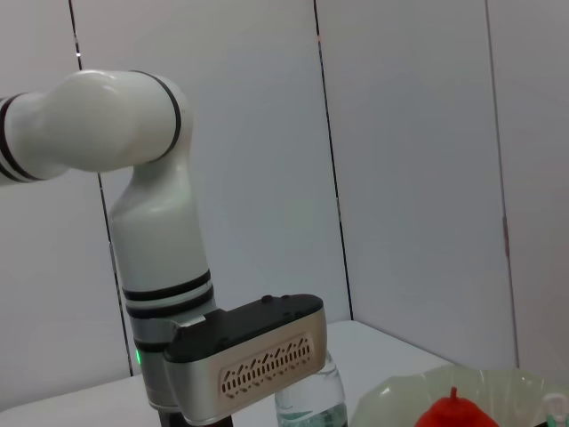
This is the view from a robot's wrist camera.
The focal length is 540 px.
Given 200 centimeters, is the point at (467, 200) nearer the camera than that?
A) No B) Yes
B
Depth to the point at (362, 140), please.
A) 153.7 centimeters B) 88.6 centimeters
B
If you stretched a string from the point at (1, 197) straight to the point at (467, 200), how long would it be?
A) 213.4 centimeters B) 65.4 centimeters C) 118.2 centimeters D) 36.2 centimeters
B
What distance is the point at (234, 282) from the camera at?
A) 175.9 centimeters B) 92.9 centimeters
B
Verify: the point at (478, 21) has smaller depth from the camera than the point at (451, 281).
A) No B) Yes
B
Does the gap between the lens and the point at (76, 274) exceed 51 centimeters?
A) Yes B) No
A
